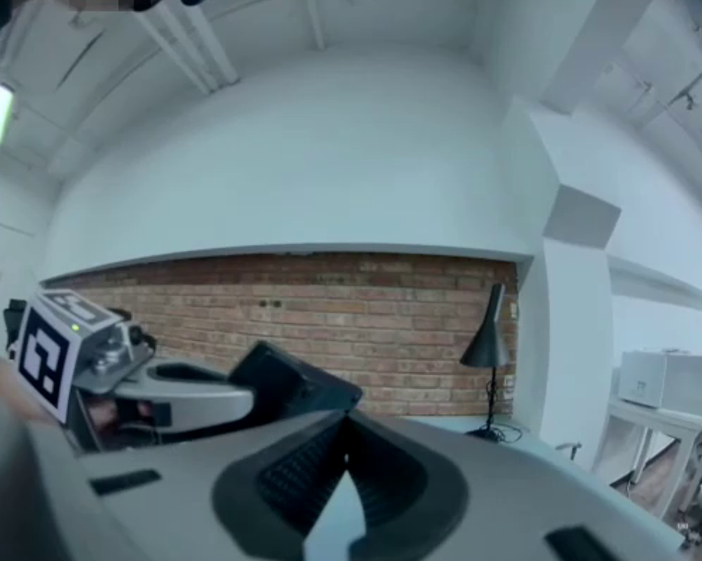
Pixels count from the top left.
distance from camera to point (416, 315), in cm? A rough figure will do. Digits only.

82

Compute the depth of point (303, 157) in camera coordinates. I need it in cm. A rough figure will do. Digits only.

87

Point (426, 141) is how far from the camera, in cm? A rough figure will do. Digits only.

83

